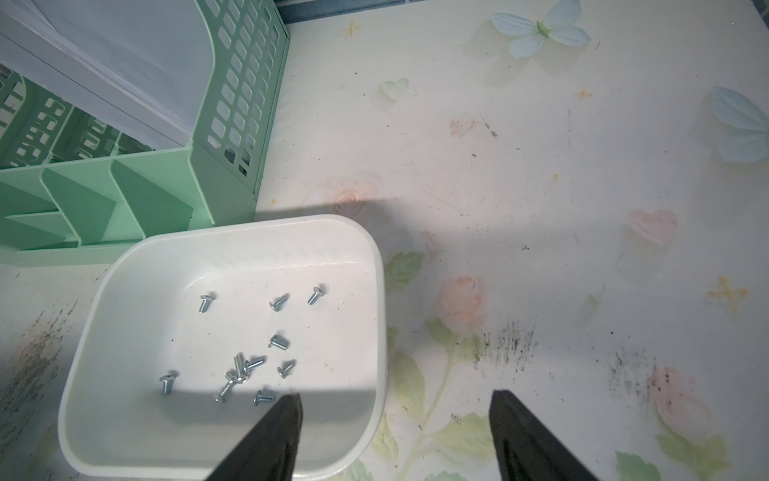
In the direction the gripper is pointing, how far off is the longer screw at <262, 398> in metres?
0.09 meters
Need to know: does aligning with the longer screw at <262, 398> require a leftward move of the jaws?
yes
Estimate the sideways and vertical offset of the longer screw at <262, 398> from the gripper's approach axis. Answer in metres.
0.11 meters to the left, 0.13 meters down
